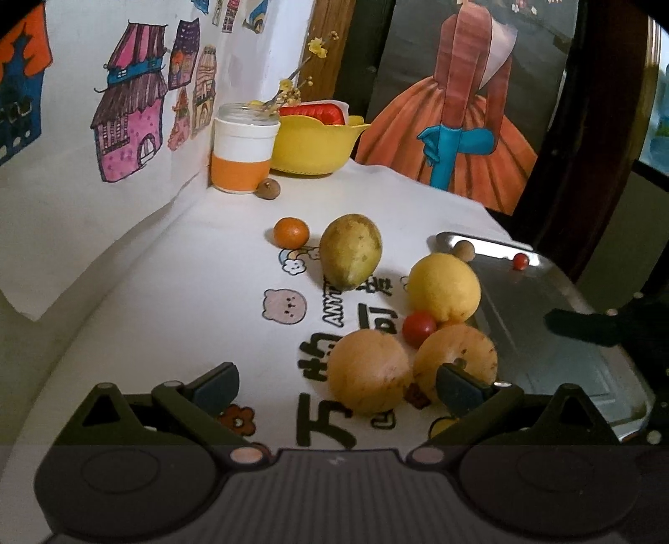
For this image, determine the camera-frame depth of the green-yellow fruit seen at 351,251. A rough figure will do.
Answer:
roughly 23 centimetres
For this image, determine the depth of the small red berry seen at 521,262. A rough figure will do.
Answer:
roughly 36 centimetres
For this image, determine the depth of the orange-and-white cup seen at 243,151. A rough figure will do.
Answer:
roughly 33 centimetres
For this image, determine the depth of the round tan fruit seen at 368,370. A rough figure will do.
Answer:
roughly 15 centimetres
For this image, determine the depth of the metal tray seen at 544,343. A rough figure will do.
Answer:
roughly 25 centimetres
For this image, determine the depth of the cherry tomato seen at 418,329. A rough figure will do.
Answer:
roughly 21 centimetres
